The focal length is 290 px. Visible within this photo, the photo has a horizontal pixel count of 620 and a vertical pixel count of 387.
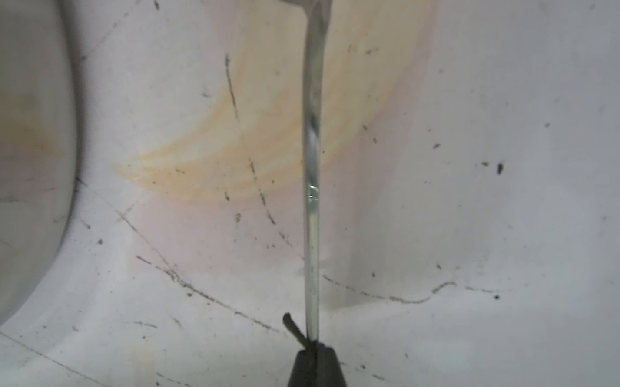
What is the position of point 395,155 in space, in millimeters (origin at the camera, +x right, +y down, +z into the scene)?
(28, -11, 95)

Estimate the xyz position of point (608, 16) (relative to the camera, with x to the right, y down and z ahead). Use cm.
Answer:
(8.0, -4.4, 7.8)

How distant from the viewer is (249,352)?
123mm

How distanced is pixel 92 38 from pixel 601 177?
168mm

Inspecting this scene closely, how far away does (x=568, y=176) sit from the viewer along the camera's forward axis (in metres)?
0.088

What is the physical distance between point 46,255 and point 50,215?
0.020 m

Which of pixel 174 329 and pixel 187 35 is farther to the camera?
pixel 174 329

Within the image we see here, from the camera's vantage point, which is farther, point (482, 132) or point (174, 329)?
point (174, 329)

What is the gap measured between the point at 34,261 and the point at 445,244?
0.153m

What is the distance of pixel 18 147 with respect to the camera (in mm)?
88

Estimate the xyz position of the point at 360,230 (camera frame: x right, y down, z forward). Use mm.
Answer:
(18, 12, 103)

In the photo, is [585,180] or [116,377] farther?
[116,377]

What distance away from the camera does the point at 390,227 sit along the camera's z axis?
10.1cm

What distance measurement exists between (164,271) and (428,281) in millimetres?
103

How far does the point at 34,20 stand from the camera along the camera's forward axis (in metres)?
0.087

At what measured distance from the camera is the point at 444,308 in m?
0.105

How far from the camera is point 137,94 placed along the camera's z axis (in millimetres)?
103

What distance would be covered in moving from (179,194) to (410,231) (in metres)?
0.085

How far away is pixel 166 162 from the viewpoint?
0.108m

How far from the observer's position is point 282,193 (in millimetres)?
104

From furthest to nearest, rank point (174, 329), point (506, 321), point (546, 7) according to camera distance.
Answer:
1. point (174, 329)
2. point (506, 321)
3. point (546, 7)

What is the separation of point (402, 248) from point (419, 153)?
0.102 ft

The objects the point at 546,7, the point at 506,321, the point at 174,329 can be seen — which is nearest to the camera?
the point at 546,7
